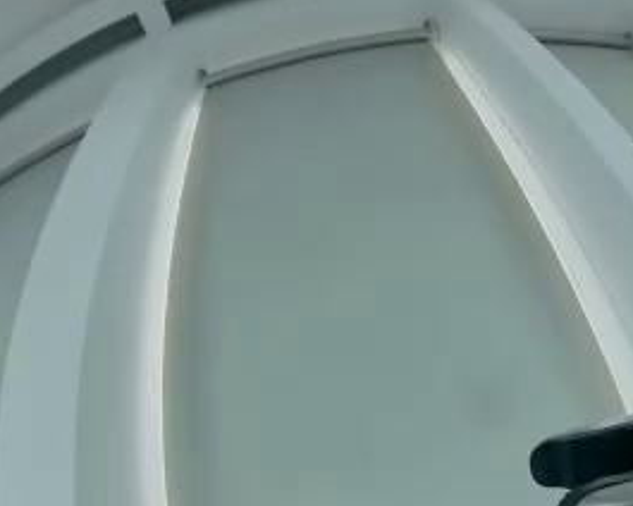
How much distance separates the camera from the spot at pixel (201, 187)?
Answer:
34.6 inches
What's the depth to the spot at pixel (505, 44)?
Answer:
26.1 inches
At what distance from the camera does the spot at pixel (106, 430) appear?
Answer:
18.5 inches
